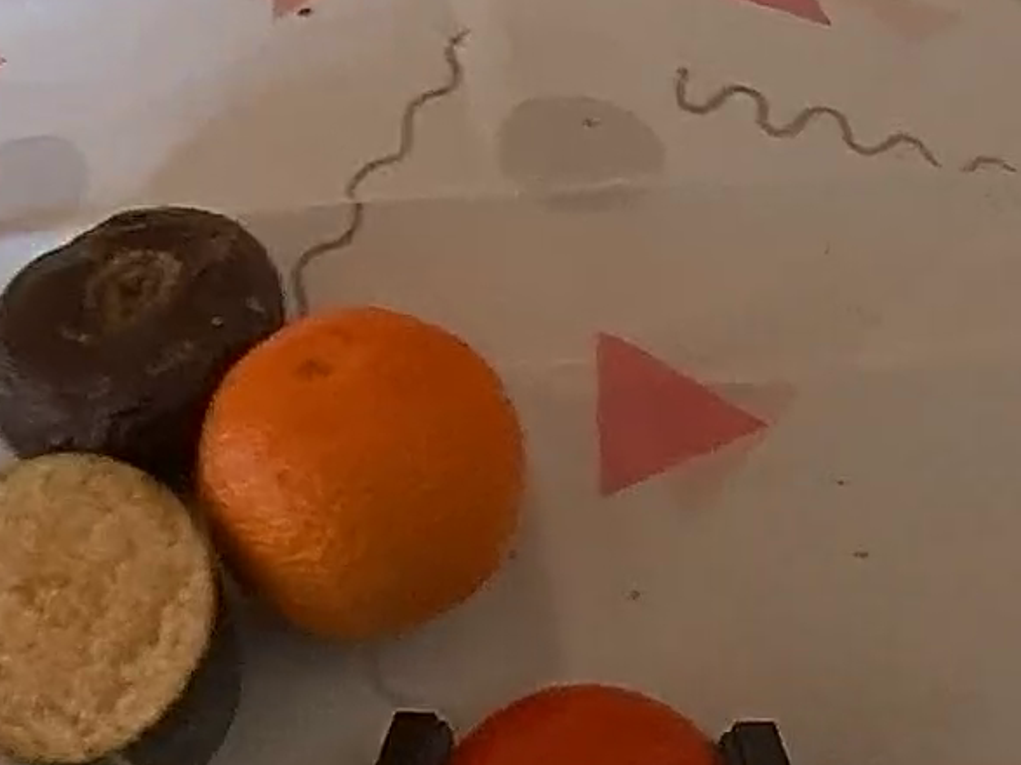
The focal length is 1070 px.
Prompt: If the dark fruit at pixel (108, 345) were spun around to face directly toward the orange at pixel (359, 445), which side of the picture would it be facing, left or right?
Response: right

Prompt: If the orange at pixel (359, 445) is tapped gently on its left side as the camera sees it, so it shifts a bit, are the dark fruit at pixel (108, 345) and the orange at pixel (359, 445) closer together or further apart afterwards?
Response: further apart

